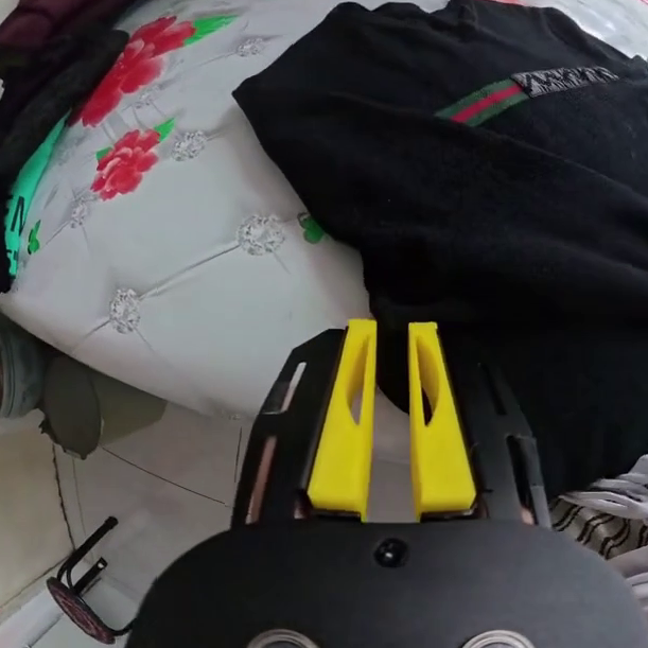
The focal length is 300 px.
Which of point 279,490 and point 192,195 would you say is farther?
point 192,195

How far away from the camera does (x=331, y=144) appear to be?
7.00 inches

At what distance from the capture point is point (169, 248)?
0.656ft

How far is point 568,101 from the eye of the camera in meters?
0.178

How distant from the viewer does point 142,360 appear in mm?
198

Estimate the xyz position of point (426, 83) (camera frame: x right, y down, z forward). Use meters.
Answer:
(0.074, -0.204, 0.193)

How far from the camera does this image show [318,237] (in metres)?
0.191

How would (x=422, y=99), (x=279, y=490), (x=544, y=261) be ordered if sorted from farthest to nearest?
(x=422, y=99) → (x=544, y=261) → (x=279, y=490)

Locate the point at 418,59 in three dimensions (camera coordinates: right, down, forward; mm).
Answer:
(68, -237, 195)

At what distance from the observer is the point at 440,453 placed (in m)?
0.066

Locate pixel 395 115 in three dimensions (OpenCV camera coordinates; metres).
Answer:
(0.044, -0.153, 0.182)

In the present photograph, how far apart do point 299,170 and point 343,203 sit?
4.0cm

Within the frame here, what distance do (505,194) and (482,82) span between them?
0.128 m

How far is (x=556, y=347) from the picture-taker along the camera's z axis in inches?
6.07

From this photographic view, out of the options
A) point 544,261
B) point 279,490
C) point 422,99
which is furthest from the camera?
point 422,99

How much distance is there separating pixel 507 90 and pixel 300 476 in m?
0.320

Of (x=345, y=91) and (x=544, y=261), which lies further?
(x=345, y=91)

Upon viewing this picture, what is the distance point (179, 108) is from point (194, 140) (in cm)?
5.4

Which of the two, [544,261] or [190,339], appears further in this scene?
[190,339]

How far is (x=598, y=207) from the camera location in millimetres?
162

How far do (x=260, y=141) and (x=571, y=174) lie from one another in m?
0.248

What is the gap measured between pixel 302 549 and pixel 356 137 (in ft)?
0.716

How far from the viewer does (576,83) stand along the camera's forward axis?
180 mm
